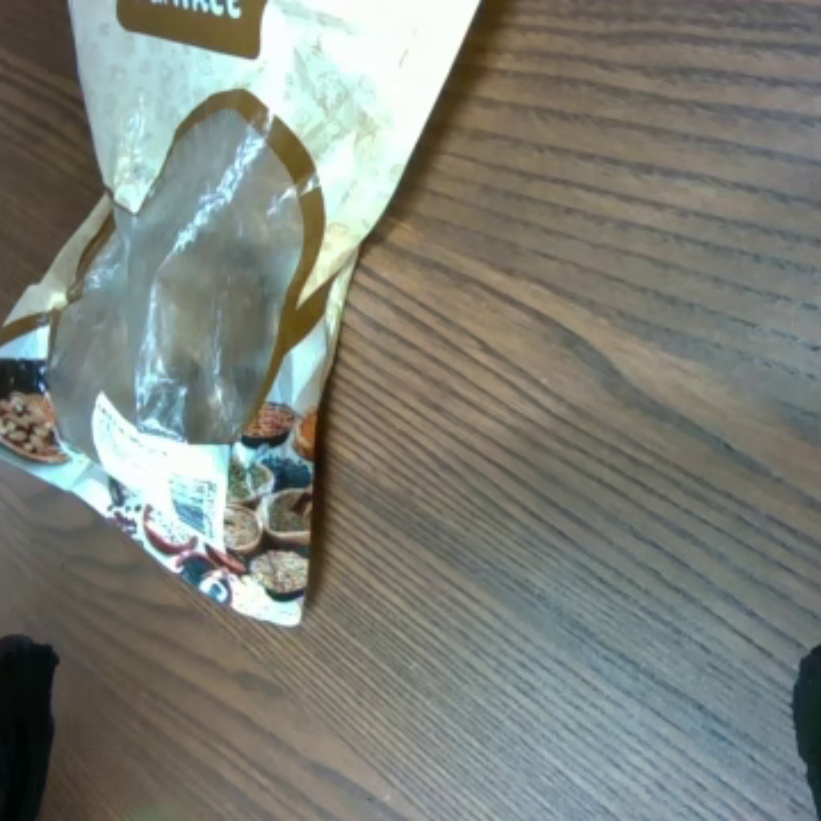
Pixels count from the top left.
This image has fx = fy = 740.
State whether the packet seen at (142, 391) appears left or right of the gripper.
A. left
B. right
A
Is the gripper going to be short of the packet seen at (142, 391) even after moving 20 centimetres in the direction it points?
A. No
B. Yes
A
